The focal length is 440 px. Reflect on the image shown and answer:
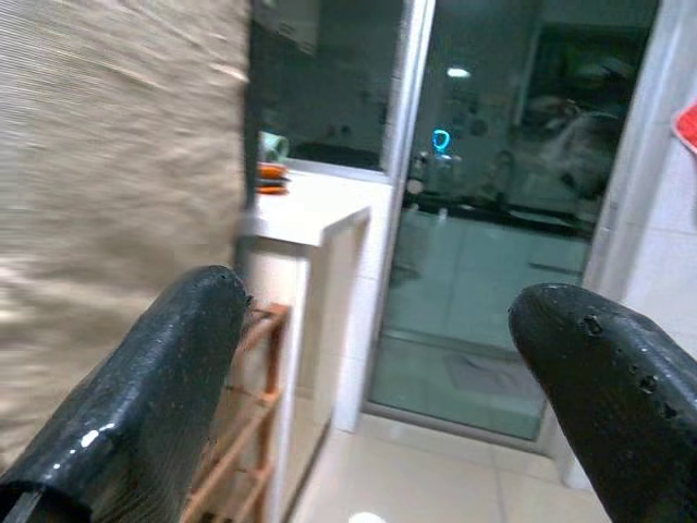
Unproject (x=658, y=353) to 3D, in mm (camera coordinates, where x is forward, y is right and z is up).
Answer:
(65, 47, -14)

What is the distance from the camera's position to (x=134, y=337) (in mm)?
69

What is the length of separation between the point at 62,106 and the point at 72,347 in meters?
0.18

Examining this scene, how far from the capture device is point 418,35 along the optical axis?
108.1 cm

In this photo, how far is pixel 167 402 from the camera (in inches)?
2.47

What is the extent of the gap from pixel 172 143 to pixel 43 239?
143 millimetres

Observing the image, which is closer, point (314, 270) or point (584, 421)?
point (584, 421)

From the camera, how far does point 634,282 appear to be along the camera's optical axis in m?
1.01

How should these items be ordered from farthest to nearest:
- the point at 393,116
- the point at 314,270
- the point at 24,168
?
the point at 393,116, the point at 314,270, the point at 24,168

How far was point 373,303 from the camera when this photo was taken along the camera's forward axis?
120.7 centimetres

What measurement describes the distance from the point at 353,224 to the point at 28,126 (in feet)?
2.34

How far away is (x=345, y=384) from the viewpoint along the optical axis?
1.26 metres

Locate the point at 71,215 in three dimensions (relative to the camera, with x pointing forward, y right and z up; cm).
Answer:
(32.2, -20.3, 3.1)

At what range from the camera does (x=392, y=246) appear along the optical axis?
121.4 cm

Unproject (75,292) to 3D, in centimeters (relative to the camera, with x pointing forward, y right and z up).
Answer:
(33.4, -20.7, -2.7)

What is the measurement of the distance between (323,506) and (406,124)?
3.146ft

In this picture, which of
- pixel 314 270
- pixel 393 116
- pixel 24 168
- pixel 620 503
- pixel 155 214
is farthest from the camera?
pixel 393 116

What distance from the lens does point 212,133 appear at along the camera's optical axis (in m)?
0.47

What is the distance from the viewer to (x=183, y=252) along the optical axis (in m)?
0.45

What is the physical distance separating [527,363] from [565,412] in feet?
0.05

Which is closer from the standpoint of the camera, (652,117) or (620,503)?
(620,503)

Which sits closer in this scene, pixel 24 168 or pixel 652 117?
pixel 24 168

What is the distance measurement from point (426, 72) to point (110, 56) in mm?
965
